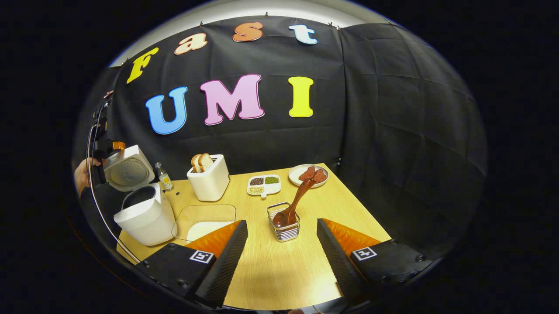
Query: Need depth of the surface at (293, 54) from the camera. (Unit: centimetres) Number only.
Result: 64.3
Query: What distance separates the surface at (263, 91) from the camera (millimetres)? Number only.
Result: 727
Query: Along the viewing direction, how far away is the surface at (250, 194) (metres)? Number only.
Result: 0.601
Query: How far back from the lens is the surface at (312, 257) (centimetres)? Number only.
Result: 29.5
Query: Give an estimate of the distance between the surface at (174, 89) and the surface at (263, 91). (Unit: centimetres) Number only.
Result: 59.0
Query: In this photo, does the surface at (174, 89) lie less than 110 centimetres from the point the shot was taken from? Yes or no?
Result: yes
